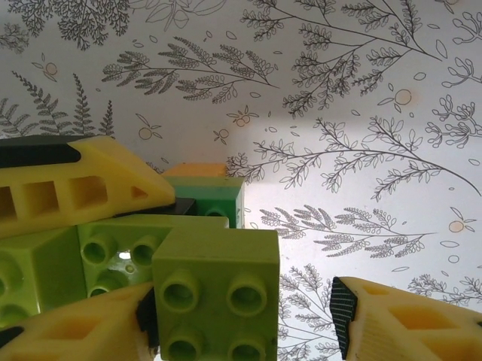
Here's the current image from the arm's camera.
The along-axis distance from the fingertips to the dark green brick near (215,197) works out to 0.034 m.
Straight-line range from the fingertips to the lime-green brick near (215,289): 0.023 m.
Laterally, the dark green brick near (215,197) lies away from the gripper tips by 0.012 m left.
